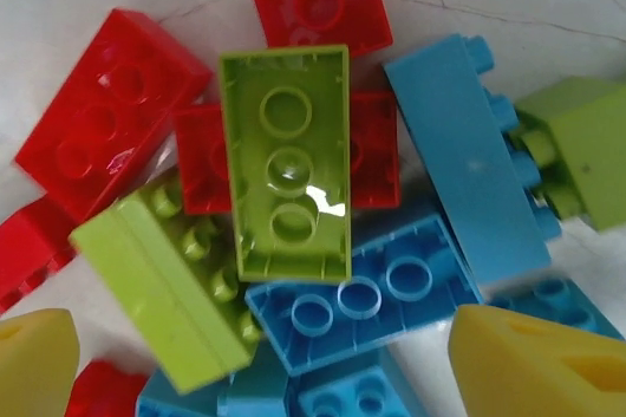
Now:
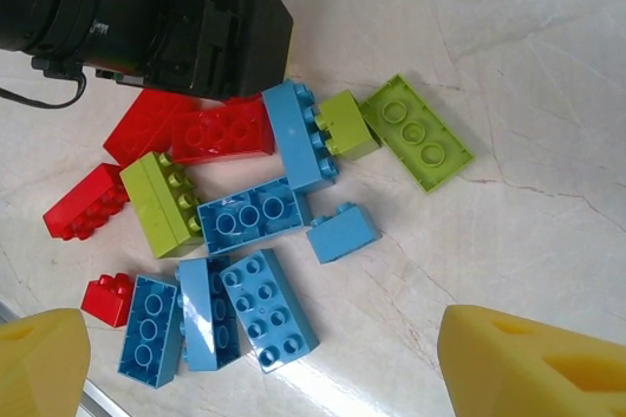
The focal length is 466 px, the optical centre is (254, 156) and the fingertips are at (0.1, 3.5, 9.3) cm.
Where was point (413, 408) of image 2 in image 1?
out of view
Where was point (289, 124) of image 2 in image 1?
[469, 148]
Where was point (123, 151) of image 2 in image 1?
[64, 176]
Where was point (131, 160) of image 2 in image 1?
[90, 201]
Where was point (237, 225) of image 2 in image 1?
[337, 316]
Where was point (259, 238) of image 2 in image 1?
[382, 336]
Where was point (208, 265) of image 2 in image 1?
[284, 397]
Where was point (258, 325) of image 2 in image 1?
out of view
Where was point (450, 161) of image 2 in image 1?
out of view
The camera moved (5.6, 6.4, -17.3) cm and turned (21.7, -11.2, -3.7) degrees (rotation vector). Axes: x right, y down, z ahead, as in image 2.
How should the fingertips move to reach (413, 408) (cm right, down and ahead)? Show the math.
Match in image 1: out of view, so can't triangulate
Estimated depth ≈ 24.7 cm
Right of the camera ≈ 8.6 cm
Down from the camera ≈ 13.5 cm
From the fingertips = (right, down, depth) − fingertips = (8.6, 13.5, 24.7) − (0.1, 3.5, 9.3) = (8.5, 10.0, 15.4) cm
Between the fingers? no
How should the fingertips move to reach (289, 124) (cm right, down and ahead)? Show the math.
Match in image 1: (469, 148)
Lens distortion: small
Corrected for the turn = (469, 148) rotated by (-21.7, 11.2, 3.7) degrees = (611, 365)
Parallax in x = 611 − 289 = 322 px
Pixels from centre = 611 − 254 = 357 px
Depth = (focal length × move right − pixels from centre × move ahead) / parallax = (466 × 5.6 − 357 × (-17.3)) / 322 = (2609.6 − (-6176.1)) / 322 = 8785.7 / 322 = 27.3 cm
Right of the camera = (x − centre x) × depth / focal length = (289 − 254) × 27.3 / 466 = 2.1 cm
Down from the camera = (y − centre y) × depth / focal length = (124 − 156) × 27.3 / 466 = -1.9 cm
From the fingertips = (right, down, depth) − fingertips = (2.1, -1.9, 27.3) − (0.1, 3.5, 9.3) = (2.0, -5.4, 18.0) cm
Between the fingers? no
